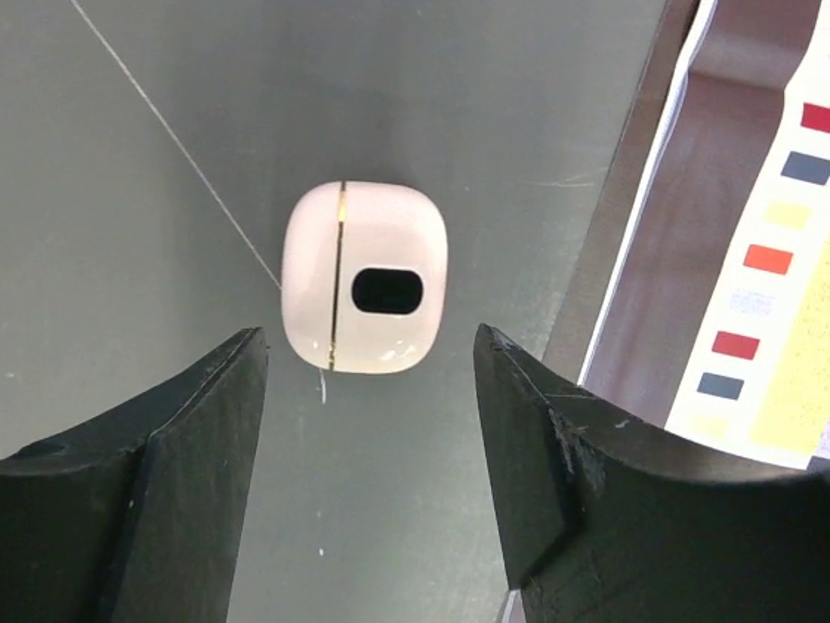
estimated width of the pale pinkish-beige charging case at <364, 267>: 0.043 metres
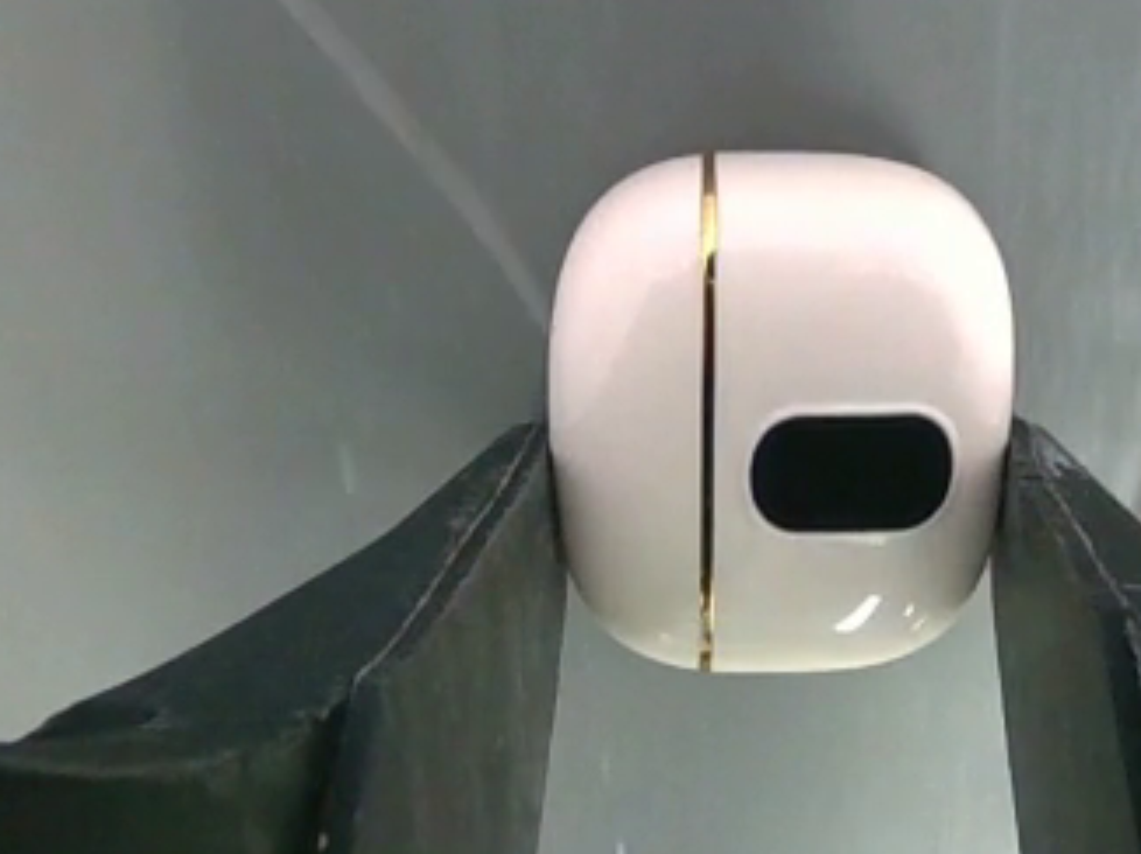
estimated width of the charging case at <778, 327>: 0.043 metres
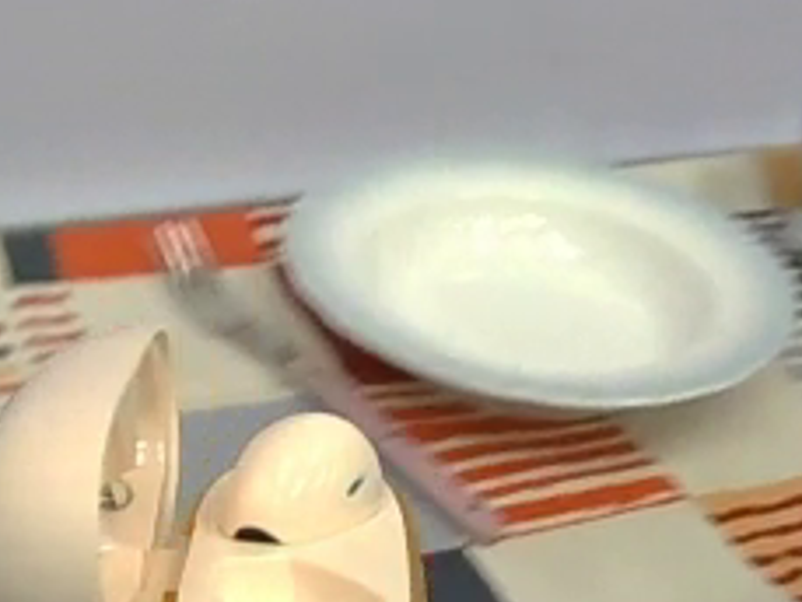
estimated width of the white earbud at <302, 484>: 0.016 metres
